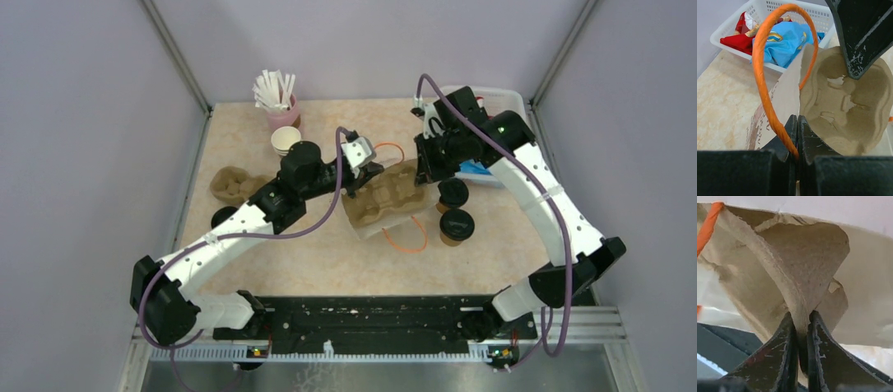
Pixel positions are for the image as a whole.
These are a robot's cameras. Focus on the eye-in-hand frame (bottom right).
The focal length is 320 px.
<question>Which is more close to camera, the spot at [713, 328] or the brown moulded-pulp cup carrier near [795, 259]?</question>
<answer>the brown moulded-pulp cup carrier near [795, 259]</answer>
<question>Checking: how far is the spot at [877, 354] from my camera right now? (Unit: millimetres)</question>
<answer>449 millimetres</answer>
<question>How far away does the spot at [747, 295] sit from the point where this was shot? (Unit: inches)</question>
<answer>8.0 inches</answer>
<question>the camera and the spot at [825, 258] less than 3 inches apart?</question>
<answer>no</answer>
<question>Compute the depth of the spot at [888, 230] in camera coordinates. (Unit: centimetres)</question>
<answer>10.7 centimetres</answer>
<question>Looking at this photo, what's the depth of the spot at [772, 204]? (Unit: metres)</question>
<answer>0.113 metres</answer>
